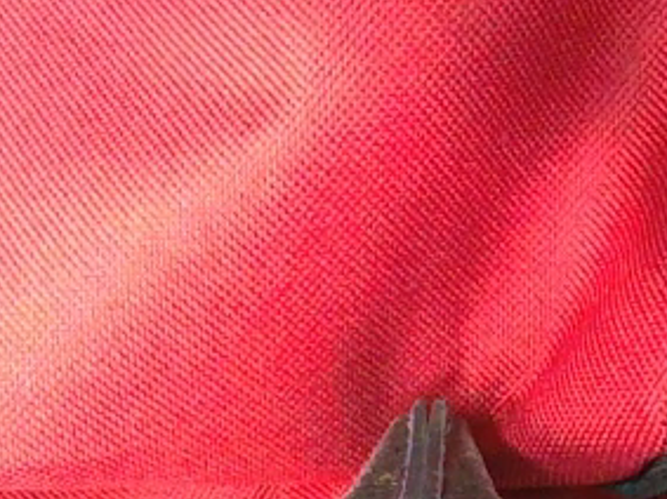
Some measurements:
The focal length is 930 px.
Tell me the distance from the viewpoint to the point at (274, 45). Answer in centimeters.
14

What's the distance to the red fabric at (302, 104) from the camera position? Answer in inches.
5

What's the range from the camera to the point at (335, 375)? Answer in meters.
0.14

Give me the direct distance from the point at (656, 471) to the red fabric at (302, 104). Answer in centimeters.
7

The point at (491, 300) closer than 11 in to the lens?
Yes.

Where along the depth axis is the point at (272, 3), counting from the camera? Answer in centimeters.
14

